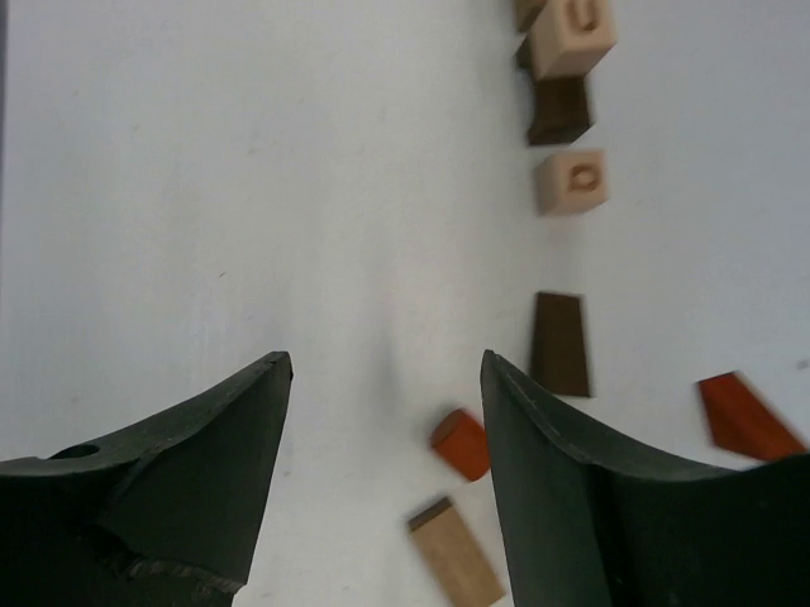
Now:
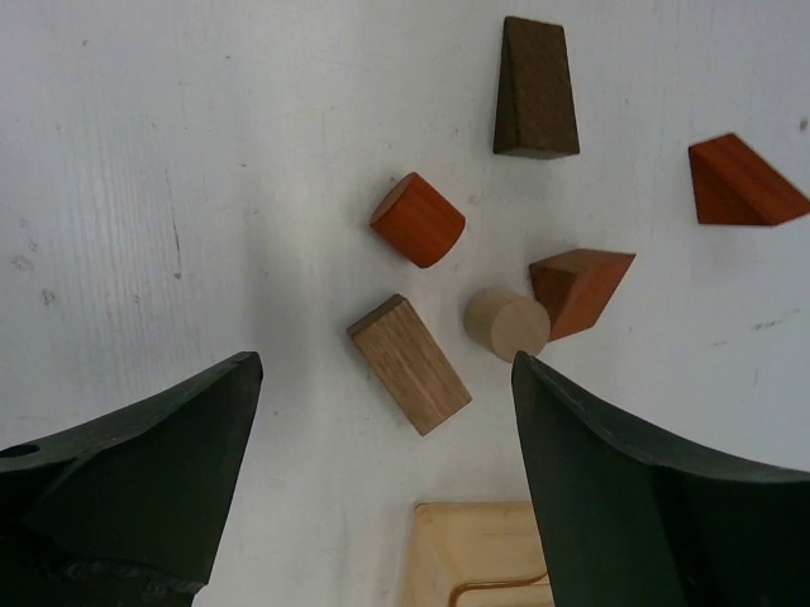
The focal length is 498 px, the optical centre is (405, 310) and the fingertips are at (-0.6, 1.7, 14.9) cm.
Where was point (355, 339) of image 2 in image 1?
[413, 533]
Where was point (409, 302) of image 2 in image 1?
[457, 507]
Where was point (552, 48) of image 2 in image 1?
[574, 310]
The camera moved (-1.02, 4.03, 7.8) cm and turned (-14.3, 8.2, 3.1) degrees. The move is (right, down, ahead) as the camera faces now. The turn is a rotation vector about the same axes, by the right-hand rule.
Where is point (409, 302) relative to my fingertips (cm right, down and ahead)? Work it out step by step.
Same point in image 1: (457, 507)
Lens distortion: small
Corrected for the turn = (457, 507) rotated by (14.3, -8.2, -3.1) degrees = (391, 372)
Shift in y = 372 - 302 = 70 px
Pixels from centre = 372 - 310 = 62 px
Depth = (focal length · move down - pixels from centre · move ahead) / shift = (498 · 4.03 - 62 · 7.8) / 70 = (2006.94 - 483.6) / 70 = 1523.34 / 70 = 21.8 cm
Right of the camera = (x - centre x) · depth / focal length = (409 - 405) · 21.8 / 498 = 0.2 cm
Down from the camera = (y - centre y) · depth / focal length = (302 - 310) · 21.8 / 498 = -0.4 cm
Offset = (right, down, depth) - fingertips = (0.2, -0.4, 21.8) - (-0.6, 1.7, 14.9) = (0.8, -2.1, 6.9) cm
Between the fingers? no
